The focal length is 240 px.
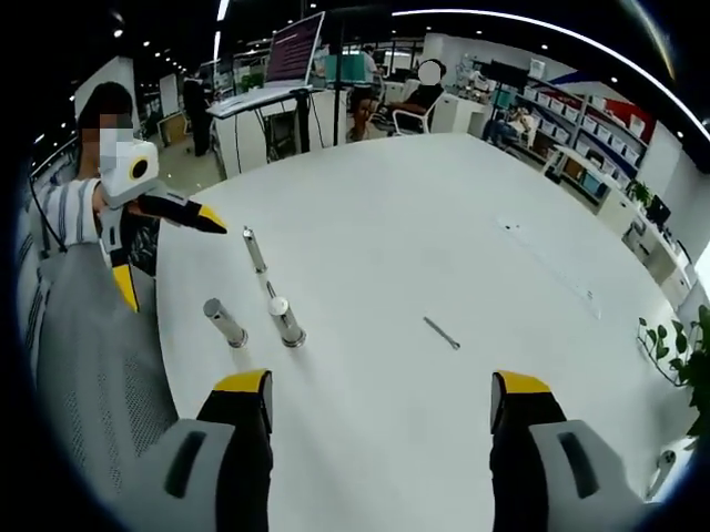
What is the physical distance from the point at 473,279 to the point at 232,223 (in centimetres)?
39.0

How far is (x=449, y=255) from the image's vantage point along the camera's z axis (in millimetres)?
331

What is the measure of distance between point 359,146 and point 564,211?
0.635 metres

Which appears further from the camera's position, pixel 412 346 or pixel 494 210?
pixel 494 210

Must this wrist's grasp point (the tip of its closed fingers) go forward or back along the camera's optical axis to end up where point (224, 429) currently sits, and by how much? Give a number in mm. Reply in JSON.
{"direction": "back", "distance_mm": 80}

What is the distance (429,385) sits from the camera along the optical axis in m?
0.209

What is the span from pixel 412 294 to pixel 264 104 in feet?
1.879

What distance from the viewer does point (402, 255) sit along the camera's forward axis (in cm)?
32.2

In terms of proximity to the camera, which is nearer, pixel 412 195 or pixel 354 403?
pixel 354 403

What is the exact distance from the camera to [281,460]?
14.7cm

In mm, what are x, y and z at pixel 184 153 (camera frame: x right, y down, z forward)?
(-3193, -2025, 2708)

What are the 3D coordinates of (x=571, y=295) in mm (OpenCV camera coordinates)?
(354, 43, 298)

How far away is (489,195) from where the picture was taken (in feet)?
1.562

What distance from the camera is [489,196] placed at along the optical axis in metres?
0.471

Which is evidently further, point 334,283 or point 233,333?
point 334,283

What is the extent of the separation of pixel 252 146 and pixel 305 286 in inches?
77.18

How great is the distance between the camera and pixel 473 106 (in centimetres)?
256.5

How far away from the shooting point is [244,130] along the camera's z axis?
148.0 cm

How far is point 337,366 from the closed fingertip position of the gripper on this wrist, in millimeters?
103

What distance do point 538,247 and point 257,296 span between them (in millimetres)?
480

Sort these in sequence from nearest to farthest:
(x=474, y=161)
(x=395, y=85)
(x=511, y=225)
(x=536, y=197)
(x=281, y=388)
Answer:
(x=281, y=388), (x=511, y=225), (x=536, y=197), (x=474, y=161), (x=395, y=85)

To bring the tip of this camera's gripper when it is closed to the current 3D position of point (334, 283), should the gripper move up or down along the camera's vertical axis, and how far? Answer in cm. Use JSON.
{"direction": "up", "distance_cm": 4.7}

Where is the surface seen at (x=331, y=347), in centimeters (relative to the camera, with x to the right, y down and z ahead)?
(-4.0, 7.8, 22.9)

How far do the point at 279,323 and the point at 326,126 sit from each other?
210.5cm

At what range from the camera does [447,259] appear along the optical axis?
1.062ft

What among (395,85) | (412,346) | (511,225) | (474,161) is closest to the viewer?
(412,346)

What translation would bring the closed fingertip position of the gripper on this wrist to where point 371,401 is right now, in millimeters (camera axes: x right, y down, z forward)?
(-3, 60, 70)
